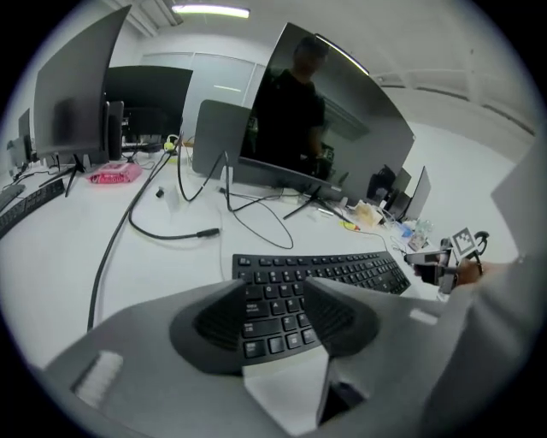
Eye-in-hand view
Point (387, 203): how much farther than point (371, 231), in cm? 31.3
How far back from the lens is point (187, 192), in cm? 31.2
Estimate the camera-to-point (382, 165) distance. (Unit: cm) 37.9
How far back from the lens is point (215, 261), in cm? 18.5
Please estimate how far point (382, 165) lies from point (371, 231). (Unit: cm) 28.1
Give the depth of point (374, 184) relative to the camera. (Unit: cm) 42.6
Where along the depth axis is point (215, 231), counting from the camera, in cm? 21.9
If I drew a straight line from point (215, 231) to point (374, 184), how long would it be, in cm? 56.2
